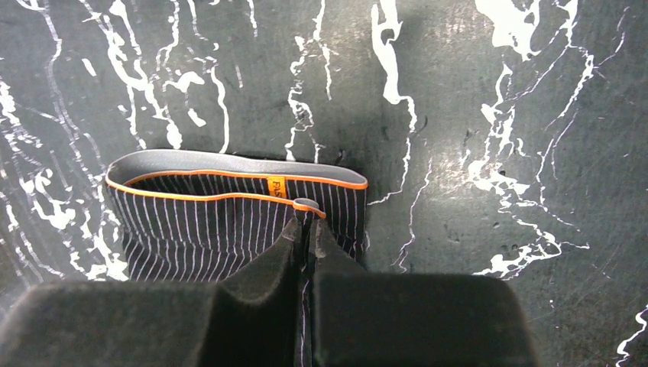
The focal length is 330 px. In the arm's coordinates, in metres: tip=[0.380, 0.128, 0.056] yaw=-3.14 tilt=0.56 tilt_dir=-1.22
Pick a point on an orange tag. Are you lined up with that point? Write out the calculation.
Orange tag: at (275, 181)
Spot straight below the gripper: (320, 202)
Error right in the picture ≈ -0.025 m
Error up in the picture ≈ 0.010 m
Picture right, in the arm's axes = (cos(yaw), sin(yaw)) = (cos(-3.14), sin(-3.14)) = (-1.000, -0.002)
Picture up, in the arm's axes = (-sin(yaw), cos(yaw)) = (0.002, -1.000)
Move = error right × picture right + error up × picture up = -0.025 × (-1.000, -0.002) + 0.010 × (0.002, -1.000) = (0.025, -0.010) m
Goal = tip + move = (0.380, 0.128) + (0.025, -0.010) = (0.405, 0.118) m
Distance to move = √(0.025² + (-0.010)²) = 0.027 m
Lined up (within 0.02 m)? 0.027 ≥ 0.02, so no
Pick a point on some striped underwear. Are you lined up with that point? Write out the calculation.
Striped underwear: at (205, 206)
Spot straight below the gripper: (320, 202)
Error right in the picture ≈ -0.063 m
Error up in the picture ≈ -0.005 m
Picture right, in the arm's axes = (cos(yaw), sin(yaw)) = (cos(-3.14), sin(-3.14)) = (-1.000, -0.002)
Picture up, in the arm's axes = (-sin(yaw), cos(yaw)) = (0.002, -1.000)
Move = error right × picture right + error up × picture up = -0.063 × (-1.000, -0.002) + (-0.005) × (0.002, -1.000) = (0.063, 0.005) m
Goal = tip + move = (0.380, 0.128) + (0.063, 0.005) = (0.443, 0.133) m
Distance to move = √(0.063² + 0.005²) = 0.063 m
Lined up (within 0.02 m)? 0.063 ≥ 0.02, so no
